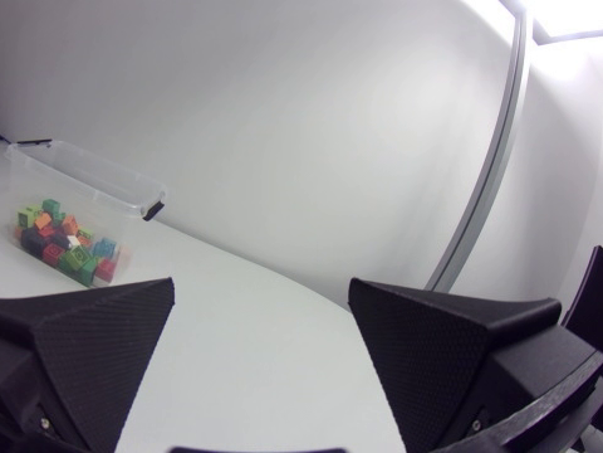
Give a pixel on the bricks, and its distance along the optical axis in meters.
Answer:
(63, 239), 0.332 meters

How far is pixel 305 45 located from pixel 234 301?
2.328 ft

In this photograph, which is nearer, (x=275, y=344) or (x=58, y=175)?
(x=58, y=175)

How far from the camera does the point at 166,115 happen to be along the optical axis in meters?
0.705

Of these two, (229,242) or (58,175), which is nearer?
(58,175)

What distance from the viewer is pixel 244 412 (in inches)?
12.84

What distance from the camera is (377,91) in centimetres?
77.1

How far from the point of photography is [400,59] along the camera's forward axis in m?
0.751

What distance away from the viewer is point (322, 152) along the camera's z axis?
0.799 metres

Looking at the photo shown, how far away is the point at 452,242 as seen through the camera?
704 millimetres

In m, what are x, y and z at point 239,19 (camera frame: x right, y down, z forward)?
(-0.162, -0.598, 0.656)

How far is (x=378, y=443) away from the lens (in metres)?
0.354

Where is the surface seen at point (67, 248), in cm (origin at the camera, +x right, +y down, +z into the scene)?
(-36.5, 4.1, 33.8)

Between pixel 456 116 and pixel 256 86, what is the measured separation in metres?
0.668

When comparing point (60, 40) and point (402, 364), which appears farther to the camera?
point (60, 40)

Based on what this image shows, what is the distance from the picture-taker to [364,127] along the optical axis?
796mm

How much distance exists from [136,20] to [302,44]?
0.528 m

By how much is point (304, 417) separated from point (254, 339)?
0.605 ft

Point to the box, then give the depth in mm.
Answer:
(89, 176), 448 mm
